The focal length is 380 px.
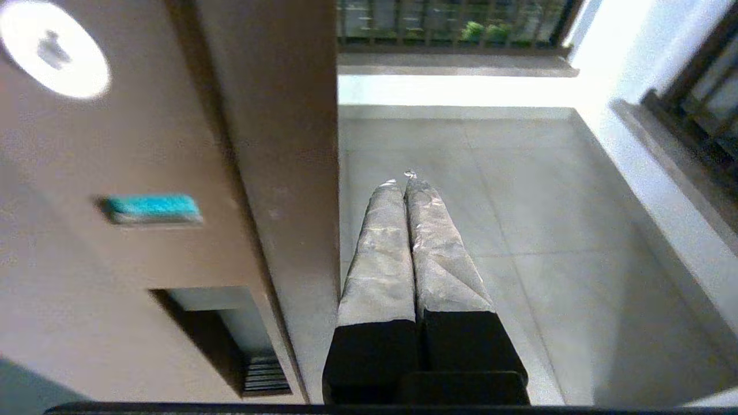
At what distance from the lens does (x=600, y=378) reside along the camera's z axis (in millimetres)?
1110

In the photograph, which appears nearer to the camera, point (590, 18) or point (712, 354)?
point (712, 354)

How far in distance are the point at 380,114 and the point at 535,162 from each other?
0.732m

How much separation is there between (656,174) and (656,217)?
0.539 ft

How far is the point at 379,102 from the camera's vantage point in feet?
5.580

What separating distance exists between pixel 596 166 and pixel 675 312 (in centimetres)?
67.7

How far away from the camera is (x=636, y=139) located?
4.968ft

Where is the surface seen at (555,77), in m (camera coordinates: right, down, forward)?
(0.832, -0.587, 1.646)

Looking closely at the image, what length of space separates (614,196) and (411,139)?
0.893m

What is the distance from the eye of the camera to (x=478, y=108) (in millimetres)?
1767

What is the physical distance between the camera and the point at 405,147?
65.30 inches

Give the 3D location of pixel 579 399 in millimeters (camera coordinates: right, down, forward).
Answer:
(614, 550, 1069)

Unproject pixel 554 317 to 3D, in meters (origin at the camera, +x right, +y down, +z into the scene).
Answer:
(0.618, 0.355, 1.224)

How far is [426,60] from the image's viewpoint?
1660mm

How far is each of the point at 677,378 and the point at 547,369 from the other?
1.304 ft

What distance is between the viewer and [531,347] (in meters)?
1.160

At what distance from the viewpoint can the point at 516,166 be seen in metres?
1.637

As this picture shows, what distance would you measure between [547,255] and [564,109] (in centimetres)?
84.7

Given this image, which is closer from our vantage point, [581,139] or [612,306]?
[612,306]

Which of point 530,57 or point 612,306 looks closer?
point 612,306

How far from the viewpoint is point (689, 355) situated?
1.163 metres
